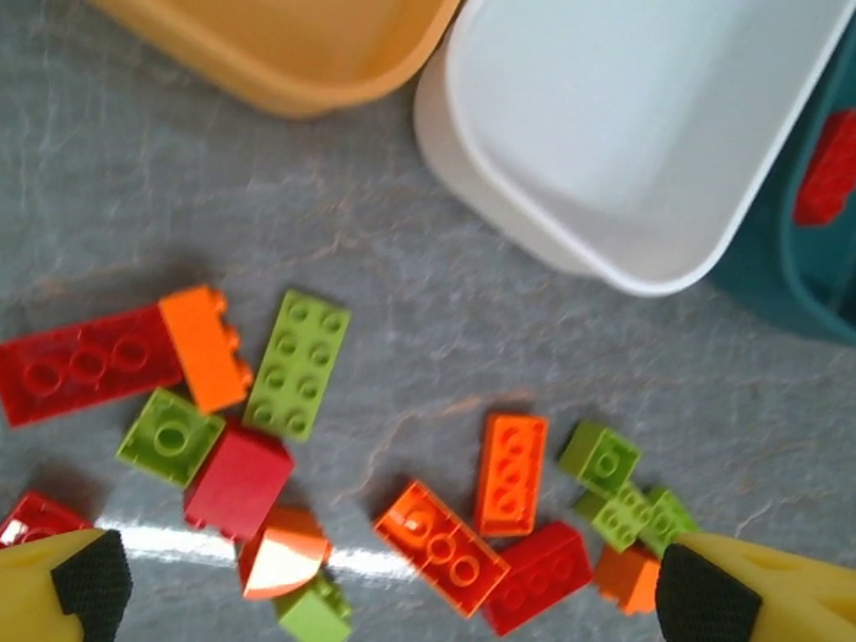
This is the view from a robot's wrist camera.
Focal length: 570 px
Q: Placing cropped thumbnails of the orange brick at <448, 548> and the red brick at <238, 478> side by side in their original left-to-right order, which would be at the left end, the red brick at <238, 478> or the orange brick at <448, 548>?
A: the red brick
Q: Were the wrist camera rolled upside down about its lens axis, would the orange brick at <448, 548> show up to the right or left of the red brick at <238, 478>?
A: left
